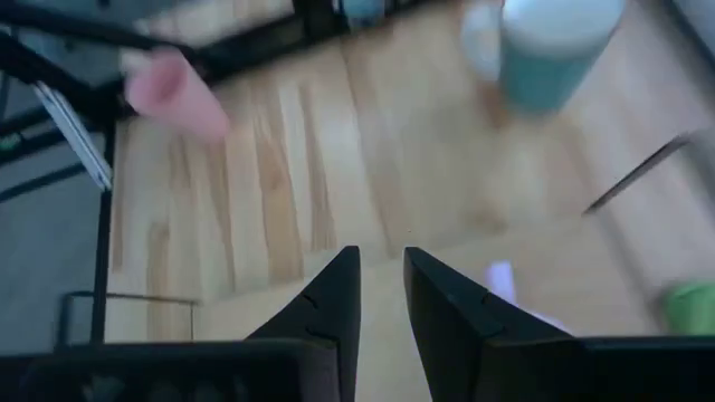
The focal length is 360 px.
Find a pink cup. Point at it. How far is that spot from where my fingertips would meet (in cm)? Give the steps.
Where the fingertips would meet: at (390, 262), depth: about 10.9 cm
Pink cup: at (168, 93), depth: about 44.1 cm
Ahead = object depth - fingertip depth = 44.1 - 10.9 = 33.2 cm
Right of the fingertips: about -23.9 cm
Down from the fingertips: about -14.9 cm
Total distance = sqrt(ahead^2 + right^2 + down^2) = sqrt(33.2^2 + (-23.9)^2 + (-14.9)^2) = 43.5 cm
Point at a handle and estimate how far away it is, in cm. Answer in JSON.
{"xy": [480, 22], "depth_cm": 45.5}
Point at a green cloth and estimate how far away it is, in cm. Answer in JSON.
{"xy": [688, 300], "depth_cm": 30.0}
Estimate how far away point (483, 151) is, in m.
0.400
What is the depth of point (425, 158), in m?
0.415
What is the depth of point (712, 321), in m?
0.290
